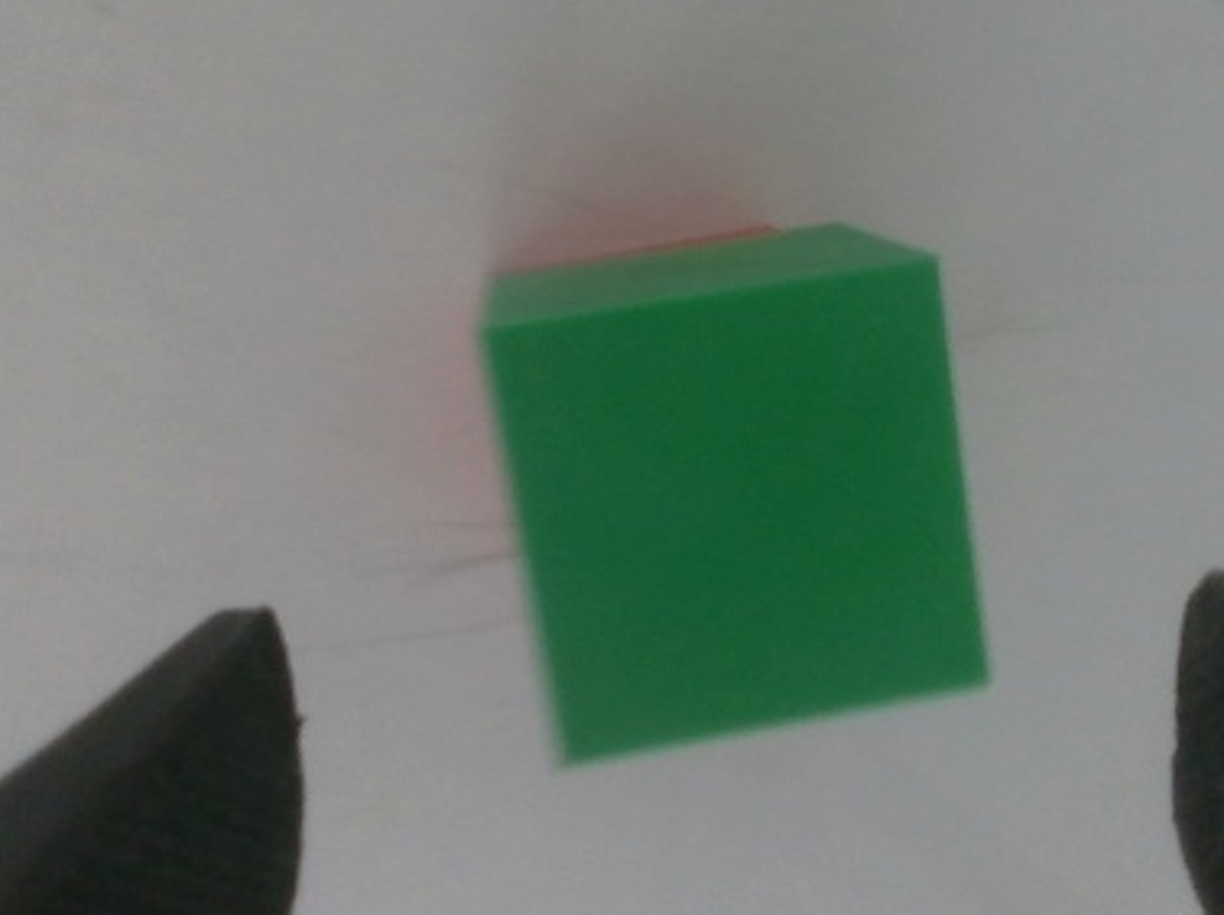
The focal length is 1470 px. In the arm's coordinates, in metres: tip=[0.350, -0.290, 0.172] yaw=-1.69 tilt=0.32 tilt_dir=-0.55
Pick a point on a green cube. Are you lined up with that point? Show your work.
Green cube: pixel (738, 494)
Where the gripper would land: (712, 578)
Offset right in the picture ≈ 0.003 m
Offset up in the picture ≈ 0.008 m
Picture right, in the arm's axes = (cos(yaw), sin(yaw)) = (cos(-1.69), sin(-1.69)) = (-0.119, -0.993)
Picture up, in the arm's axes = (-sin(yaw), cos(yaw)) = (0.993, -0.119)
Move = offset right × picture right + offset up × picture up = 0.003 × (-0.119, -0.993) + 0.008 × (0.993, -0.119) = (0.008, -0.004) m
New position = tip + move = (0.350, -0.290) + (0.008, -0.004) = (0.358, -0.294) m
Length of the move = √(0.008² + (-0.004)²) = 0.009 m
Lined up (within 0.02 m)? 0.009 < 0.02, so yes
